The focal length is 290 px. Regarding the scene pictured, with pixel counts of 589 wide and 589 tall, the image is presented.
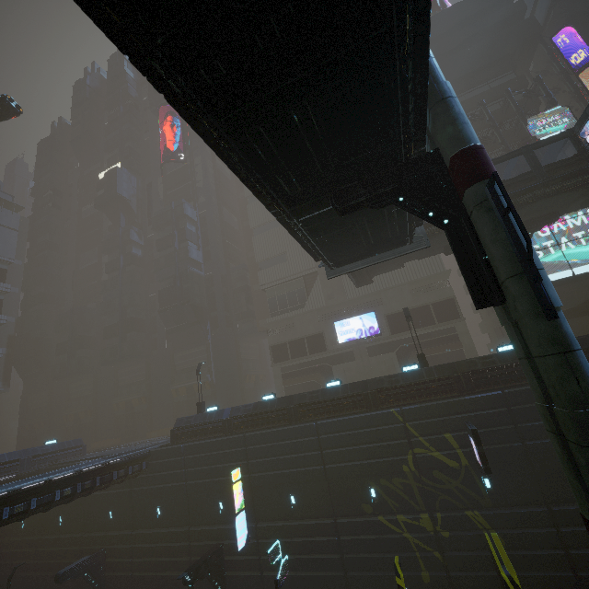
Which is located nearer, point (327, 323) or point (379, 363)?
point (379, 363)

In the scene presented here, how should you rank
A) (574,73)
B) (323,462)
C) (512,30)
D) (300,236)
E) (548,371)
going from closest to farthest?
(548,371) < (300,236) < (323,462) < (574,73) < (512,30)

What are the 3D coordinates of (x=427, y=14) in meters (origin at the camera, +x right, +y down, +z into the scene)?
(2.81, -5.93, 6.23)

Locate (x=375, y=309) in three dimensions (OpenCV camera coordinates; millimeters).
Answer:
(10051, 1874, 36344)

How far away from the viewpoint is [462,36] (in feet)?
117

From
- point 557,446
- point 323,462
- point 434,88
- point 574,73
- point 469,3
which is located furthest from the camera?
point 469,3

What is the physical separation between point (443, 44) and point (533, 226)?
2956cm

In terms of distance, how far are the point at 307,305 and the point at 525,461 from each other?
89.0 feet

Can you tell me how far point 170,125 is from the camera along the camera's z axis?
2343 inches

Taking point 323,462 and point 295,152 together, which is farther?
point 323,462

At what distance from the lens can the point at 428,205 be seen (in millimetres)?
8773

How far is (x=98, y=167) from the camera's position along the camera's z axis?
6594 cm

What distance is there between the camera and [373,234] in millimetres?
13469

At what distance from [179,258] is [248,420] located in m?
30.8

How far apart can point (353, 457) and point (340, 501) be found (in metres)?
2.95

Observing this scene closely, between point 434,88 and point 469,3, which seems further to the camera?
point 469,3

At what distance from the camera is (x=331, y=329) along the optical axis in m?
37.9

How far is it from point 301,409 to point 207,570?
11.9 meters

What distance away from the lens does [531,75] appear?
36.2 m

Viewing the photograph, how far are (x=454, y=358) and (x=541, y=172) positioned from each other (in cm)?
1943

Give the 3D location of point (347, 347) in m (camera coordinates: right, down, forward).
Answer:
(6.55, 6.55, 36.47)

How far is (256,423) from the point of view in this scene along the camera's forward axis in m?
23.6

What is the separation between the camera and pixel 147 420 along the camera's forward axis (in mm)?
44750
